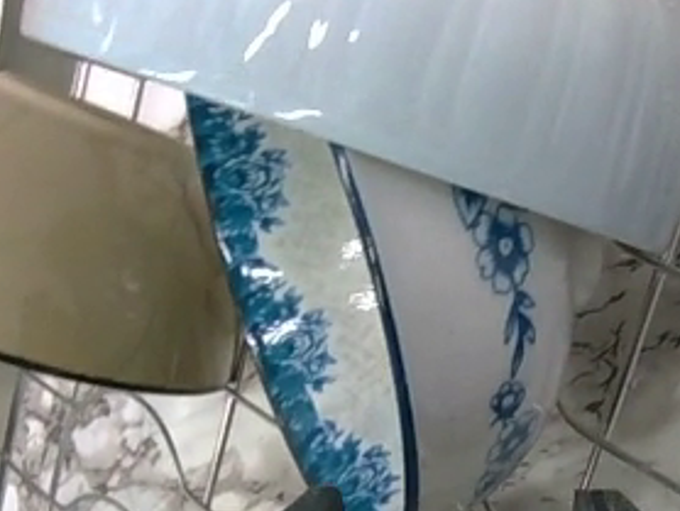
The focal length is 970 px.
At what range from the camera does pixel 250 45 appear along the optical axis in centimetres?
12.8

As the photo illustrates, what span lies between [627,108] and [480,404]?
4.8 centimetres

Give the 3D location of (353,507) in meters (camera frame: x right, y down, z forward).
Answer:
(0.003, 0.053, 0.202)

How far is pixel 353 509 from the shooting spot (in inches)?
7.93

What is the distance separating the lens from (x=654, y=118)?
5.62 inches

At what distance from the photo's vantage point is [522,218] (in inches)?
5.48

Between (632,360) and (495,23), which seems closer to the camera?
(495,23)

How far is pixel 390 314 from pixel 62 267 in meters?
0.131

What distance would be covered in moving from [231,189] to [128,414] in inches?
8.23

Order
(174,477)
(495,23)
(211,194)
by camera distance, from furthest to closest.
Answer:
(174,477)
(211,194)
(495,23)

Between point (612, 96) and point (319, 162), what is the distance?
100 millimetres

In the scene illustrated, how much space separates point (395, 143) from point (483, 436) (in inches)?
1.88

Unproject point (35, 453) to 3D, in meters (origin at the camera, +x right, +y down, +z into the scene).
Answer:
(-0.142, 0.094, 0.473)

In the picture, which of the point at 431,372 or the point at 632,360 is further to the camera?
the point at 632,360

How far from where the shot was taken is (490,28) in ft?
0.417

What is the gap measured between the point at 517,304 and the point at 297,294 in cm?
10.1

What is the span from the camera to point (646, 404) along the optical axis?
0.768 ft

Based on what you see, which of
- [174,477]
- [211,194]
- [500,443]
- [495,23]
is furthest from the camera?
[174,477]

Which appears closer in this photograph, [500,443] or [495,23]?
[495,23]

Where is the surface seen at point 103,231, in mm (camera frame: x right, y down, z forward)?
(-55, -5, 245)

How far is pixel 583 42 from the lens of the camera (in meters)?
0.133

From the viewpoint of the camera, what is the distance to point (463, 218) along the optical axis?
0.439 ft

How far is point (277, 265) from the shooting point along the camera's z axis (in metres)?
0.236
